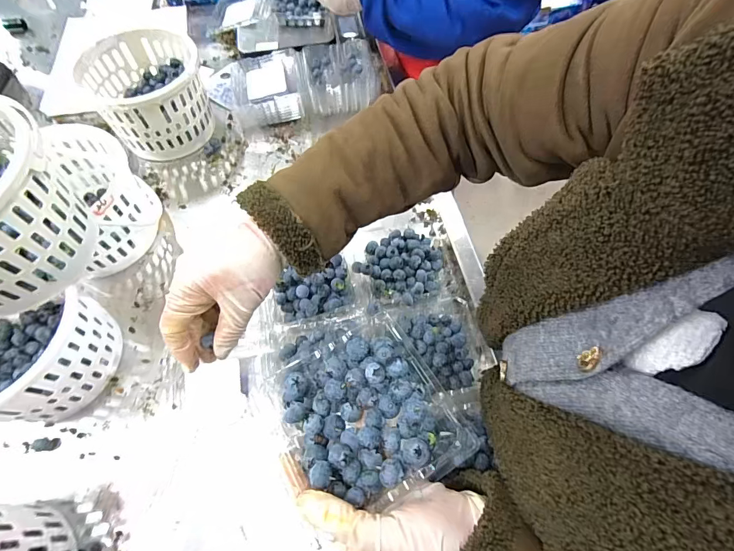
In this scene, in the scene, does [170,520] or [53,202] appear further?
[170,520]

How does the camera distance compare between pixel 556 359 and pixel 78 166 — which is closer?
pixel 556 359

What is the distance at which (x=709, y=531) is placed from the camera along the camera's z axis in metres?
0.14

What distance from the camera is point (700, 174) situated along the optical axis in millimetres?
165

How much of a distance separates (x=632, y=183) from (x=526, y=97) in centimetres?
10.1

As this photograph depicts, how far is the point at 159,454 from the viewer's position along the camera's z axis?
41.7 cm

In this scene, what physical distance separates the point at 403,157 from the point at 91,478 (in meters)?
0.47

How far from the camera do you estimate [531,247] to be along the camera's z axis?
0.26 m

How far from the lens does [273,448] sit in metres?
0.43

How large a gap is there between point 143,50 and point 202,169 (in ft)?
0.69

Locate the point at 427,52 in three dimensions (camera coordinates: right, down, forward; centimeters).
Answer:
(9.5, -35.0, 59.1)

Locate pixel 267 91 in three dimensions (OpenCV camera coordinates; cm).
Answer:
(-16.5, -30.5, 62.3)

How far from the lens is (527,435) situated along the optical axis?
23.9 cm

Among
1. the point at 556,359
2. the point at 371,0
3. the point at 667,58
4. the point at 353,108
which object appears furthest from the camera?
the point at 353,108

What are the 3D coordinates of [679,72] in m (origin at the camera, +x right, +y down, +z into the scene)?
(0.139, -0.090, 0.167)

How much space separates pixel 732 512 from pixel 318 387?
0.23 meters

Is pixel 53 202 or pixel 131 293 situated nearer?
pixel 53 202

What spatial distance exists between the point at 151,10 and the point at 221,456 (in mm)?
884

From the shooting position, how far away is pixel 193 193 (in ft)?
1.90

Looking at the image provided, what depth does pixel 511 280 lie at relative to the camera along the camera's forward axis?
11.17 inches

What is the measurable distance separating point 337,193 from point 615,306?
0.633 feet

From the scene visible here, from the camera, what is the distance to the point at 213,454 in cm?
41.8

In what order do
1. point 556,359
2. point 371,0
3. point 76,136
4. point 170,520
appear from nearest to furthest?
point 556,359 < point 170,520 < point 76,136 < point 371,0
